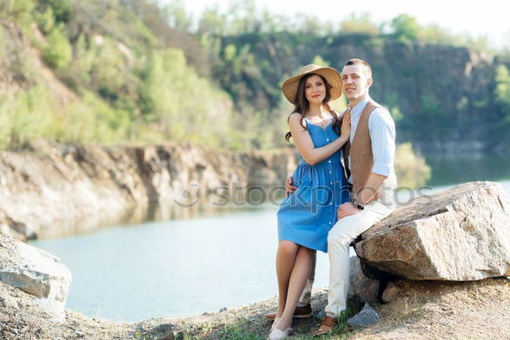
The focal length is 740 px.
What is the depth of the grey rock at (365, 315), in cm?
646.5
